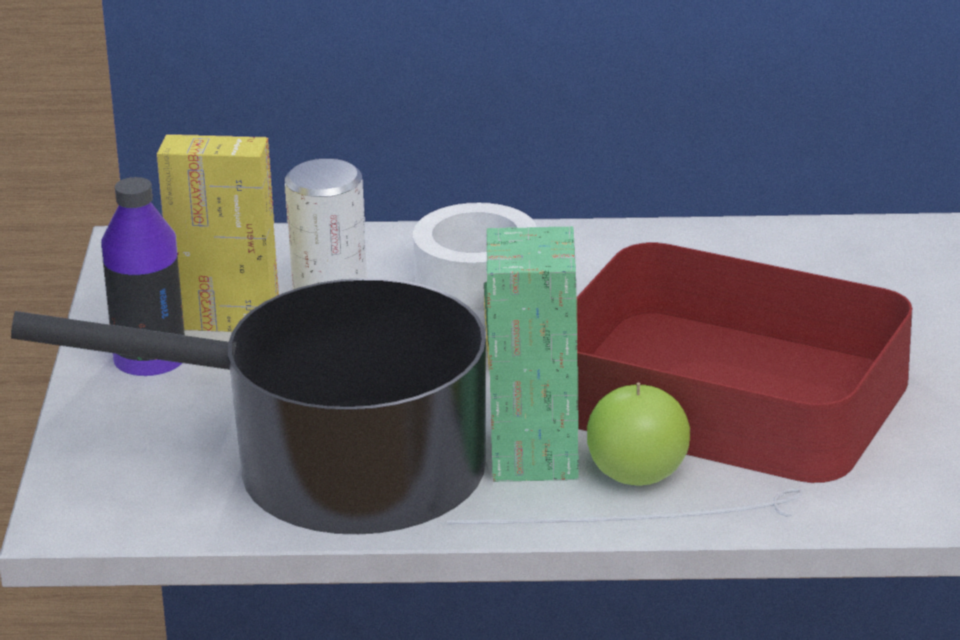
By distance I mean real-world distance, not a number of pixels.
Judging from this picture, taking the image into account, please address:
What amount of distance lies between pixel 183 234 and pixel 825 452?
582 mm

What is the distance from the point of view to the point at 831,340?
2382 millimetres

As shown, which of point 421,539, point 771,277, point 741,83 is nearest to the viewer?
point 421,539

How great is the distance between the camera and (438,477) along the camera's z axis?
217.3 centimetres

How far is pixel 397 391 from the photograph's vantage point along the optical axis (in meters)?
2.330

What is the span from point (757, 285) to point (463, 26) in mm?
514

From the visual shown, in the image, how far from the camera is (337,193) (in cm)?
240.8

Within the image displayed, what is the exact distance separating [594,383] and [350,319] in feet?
0.675

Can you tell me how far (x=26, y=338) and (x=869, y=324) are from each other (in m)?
0.693

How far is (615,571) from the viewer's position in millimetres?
2159

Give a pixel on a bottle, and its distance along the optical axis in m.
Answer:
(141,272), 2.337 m

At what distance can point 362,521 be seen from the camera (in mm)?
2168

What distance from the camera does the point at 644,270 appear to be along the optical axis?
7.963 feet

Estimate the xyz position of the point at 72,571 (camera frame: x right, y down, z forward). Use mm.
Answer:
(-311, 192, 2168)

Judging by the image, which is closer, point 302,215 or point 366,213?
point 302,215

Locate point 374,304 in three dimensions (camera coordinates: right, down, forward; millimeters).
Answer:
(-85, -13, 2294)

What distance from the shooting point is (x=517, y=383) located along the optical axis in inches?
86.08
